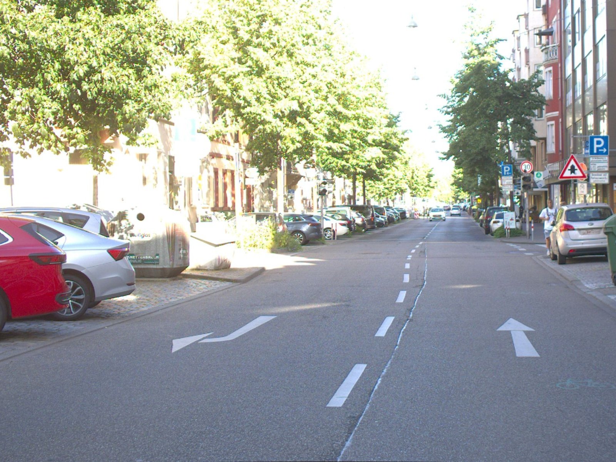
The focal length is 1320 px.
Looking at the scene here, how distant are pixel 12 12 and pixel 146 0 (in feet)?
12.1

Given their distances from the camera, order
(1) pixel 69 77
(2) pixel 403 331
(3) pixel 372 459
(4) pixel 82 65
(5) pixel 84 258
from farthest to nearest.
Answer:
(4) pixel 82 65 → (1) pixel 69 77 → (5) pixel 84 258 → (2) pixel 403 331 → (3) pixel 372 459

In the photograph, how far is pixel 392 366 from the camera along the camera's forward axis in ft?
43.3

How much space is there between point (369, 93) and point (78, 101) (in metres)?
45.7

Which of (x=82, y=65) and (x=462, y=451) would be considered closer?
(x=462, y=451)

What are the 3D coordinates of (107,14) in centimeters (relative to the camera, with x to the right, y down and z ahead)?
(-370, -398, 2436)

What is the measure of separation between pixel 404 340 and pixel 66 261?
162 inches

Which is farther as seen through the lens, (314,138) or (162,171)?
(314,138)

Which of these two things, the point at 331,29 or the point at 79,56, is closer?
the point at 79,56

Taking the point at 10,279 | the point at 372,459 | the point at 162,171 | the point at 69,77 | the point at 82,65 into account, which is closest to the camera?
the point at 372,459

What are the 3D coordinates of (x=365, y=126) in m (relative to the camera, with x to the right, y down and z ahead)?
(3.21, -5.87, 74.25)

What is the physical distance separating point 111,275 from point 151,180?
35890mm

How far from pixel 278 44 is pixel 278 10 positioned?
1279mm

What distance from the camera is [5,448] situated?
8500mm

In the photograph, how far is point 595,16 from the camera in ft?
235

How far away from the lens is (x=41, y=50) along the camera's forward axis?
927 inches

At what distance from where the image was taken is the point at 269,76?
161 ft

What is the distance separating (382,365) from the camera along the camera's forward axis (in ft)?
43.5

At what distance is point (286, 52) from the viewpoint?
167 feet

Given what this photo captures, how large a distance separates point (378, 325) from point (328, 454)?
951 centimetres

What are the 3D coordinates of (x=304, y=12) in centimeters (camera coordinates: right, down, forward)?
(-13, -831, 5043)

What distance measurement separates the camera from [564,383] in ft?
39.0

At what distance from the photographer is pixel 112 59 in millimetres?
23844
